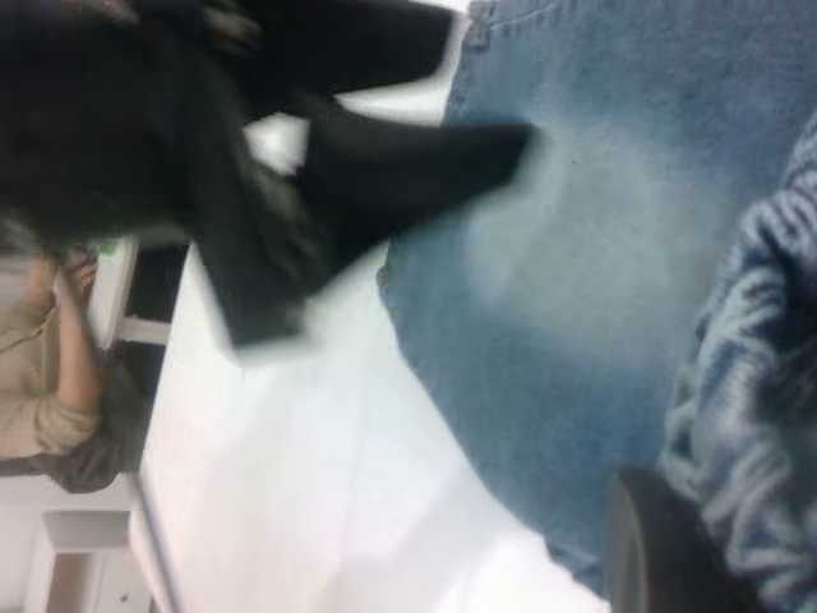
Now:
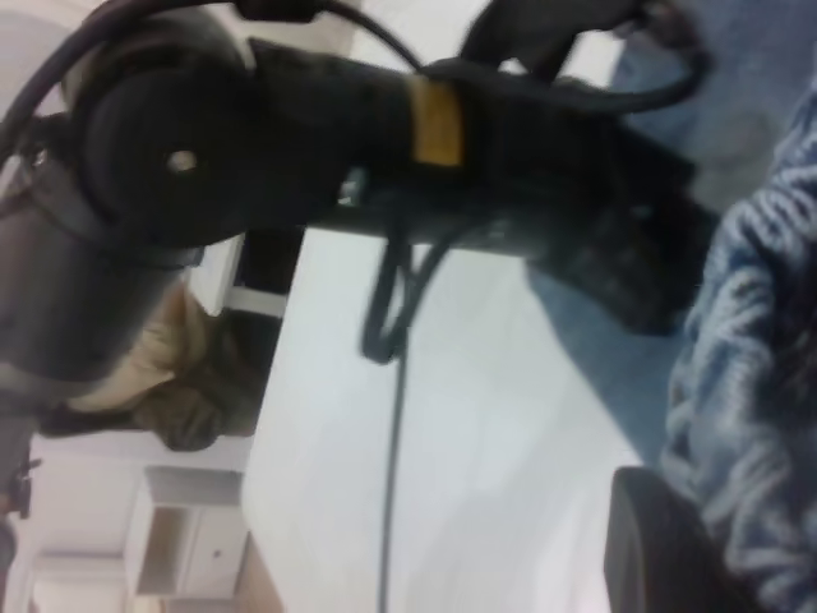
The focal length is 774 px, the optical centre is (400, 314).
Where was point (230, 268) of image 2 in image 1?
[120, 297]
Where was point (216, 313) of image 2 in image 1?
[108, 343]
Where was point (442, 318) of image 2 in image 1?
[310, 335]
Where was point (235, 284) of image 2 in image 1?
[126, 314]
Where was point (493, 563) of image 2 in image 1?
[359, 562]
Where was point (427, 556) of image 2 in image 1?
[303, 563]
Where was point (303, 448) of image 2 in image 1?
[189, 473]
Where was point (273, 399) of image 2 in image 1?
[160, 427]
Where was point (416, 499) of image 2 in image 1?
[293, 511]
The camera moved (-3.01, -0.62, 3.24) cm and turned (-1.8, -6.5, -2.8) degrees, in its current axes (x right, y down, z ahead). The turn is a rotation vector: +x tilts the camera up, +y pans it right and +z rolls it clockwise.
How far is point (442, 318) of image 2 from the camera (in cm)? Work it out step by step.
In image 1: (310, 335)
Lens distortion: small
Without the rotation = (310, 335) rotated by (1.8, 6.5, 2.8) degrees = (398, 308)
Parallax in x = 398 - 442 = -44 px
Pixels from centre = 398 - 400 = -2 px
Depth = (focal length * move right - pixels from centre * move ahead) / parallax = (774 * (-3.01) - (-2) * 3.24) / (-44) = (-2329.74 - (-6.48)) / (-44) = -2323.26 / (-44) = 52.8 cm
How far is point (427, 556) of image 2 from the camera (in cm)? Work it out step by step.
In image 1: (303, 563)
Lens distortion: small
Without the rotation = (303, 563) rotated by (1.8, 6.5, 2.8) degrees = (381, 532)
Parallax in x = 381 - 427 = -46 px
Pixels from centre = 381 - 400 = -19 px
Depth = (focal length * move right - pixels from centre * move ahead) / parallax = (774 * (-3.01) - (-19) * 3.24) / (-46) = (-2329.74 - (-61.56)) / (-46) = -2268.18 / (-46) = 49.3 cm
